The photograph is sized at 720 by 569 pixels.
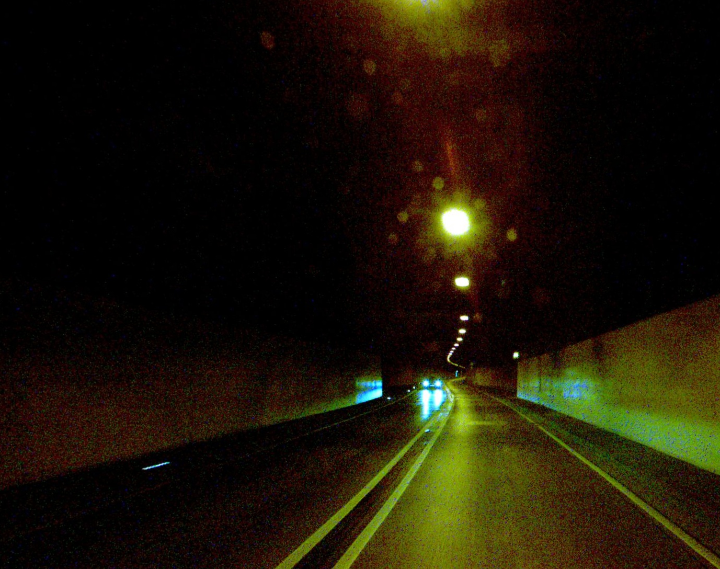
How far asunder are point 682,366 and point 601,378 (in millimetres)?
5550

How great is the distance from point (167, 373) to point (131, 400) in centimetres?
118

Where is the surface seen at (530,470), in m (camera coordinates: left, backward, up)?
(-2.71, -7.46, -2.89)

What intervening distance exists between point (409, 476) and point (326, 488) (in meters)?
1.30

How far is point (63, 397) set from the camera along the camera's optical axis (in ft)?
28.1

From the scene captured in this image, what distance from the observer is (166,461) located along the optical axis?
30.1ft

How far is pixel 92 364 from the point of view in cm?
923

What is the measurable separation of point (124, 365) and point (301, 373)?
360 inches

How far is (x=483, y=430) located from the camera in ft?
43.8

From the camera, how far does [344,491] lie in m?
6.73

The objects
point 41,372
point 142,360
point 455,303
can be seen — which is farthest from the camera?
point 455,303

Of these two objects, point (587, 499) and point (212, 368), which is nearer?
point (587, 499)

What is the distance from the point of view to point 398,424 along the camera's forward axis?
52.5 feet

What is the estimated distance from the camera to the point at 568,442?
34.6 ft

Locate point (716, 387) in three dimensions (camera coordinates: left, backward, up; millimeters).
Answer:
(-5143, -6290, -1372)

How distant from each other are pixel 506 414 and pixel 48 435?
14825 millimetres

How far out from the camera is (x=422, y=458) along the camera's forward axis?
29.9 feet

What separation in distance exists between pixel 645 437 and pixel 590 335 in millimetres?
5604

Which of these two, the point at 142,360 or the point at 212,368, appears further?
the point at 212,368

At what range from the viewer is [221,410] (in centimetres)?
1305

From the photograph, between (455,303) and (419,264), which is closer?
(419,264)

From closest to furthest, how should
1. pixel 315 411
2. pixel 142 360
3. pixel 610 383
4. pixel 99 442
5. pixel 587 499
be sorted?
pixel 587 499 → pixel 99 442 → pixel 142 360 → pixel 610 383 → pixel 315 411

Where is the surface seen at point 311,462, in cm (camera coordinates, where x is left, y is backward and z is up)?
(84, -934, -318)
